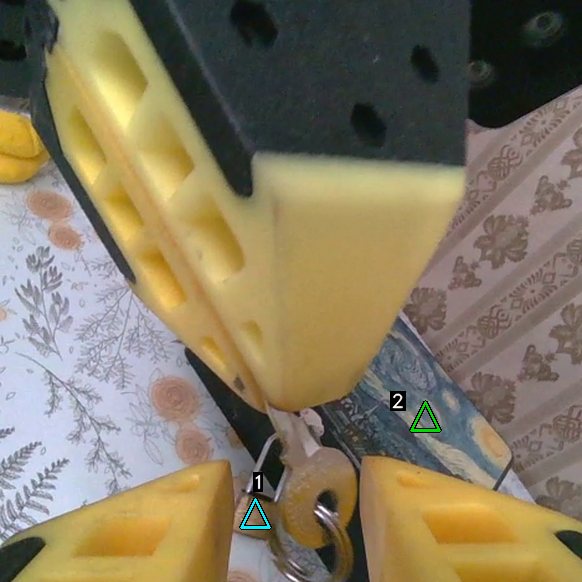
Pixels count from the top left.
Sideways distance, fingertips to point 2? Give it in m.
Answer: Right: 0.107 metres
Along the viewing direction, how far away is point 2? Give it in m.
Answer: 0.386 metres
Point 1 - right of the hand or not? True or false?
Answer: False
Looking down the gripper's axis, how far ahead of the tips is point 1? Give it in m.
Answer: 0.163 metres
